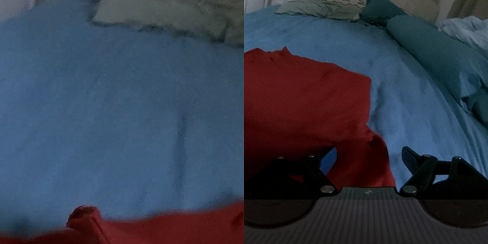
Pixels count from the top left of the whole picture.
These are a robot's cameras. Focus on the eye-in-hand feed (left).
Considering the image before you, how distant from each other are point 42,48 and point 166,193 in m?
0.56

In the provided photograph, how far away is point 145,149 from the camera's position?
1.368 feet

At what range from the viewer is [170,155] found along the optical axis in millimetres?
407

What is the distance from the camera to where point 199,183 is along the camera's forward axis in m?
0.36

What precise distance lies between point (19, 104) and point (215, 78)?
16.29 inches

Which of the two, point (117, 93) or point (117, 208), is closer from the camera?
point (117, 208)

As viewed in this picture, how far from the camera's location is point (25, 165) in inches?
14.42

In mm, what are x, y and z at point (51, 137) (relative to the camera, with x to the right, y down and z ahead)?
(-94, 19, 427)

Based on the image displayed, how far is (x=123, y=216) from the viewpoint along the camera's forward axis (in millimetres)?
302

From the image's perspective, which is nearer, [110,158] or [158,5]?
[110,158]

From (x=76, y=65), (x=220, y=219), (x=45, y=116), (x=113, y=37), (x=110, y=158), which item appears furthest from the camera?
(x=113, y=37)

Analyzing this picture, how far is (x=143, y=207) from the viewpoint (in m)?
0.32

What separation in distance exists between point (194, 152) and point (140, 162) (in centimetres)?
8.0

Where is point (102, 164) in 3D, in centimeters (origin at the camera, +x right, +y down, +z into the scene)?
(-2.4, 5.0, 38.1)

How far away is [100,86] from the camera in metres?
0.59

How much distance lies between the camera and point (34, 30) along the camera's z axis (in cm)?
90.7

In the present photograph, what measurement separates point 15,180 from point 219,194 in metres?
0.23

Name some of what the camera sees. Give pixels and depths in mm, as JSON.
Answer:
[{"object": "grey-green pillow", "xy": [185, 12], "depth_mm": 1027}, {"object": "blue bed cover", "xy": [81, 113], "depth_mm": 490}]
